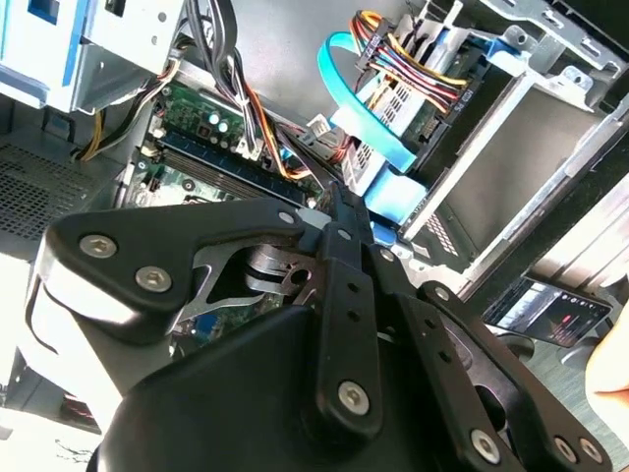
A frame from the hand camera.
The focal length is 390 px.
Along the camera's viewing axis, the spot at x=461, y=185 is 315 mm out.
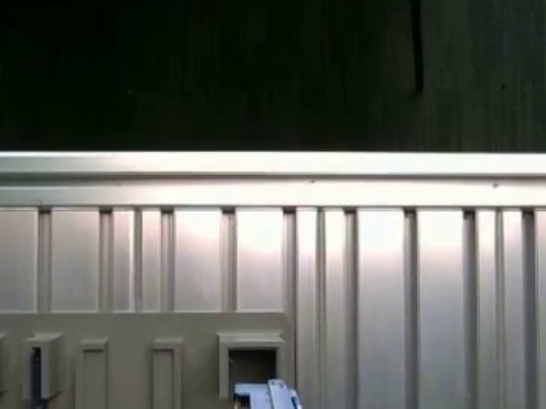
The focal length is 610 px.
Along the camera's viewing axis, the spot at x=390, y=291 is 395 mm out.
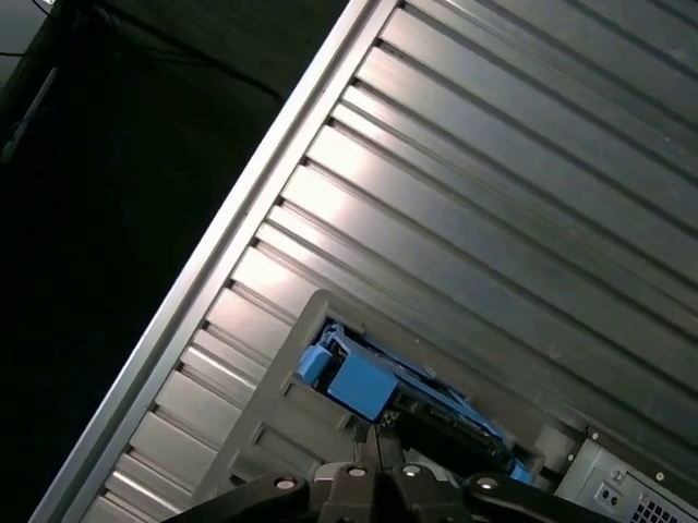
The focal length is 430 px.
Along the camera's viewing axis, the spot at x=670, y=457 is 355 mm out.
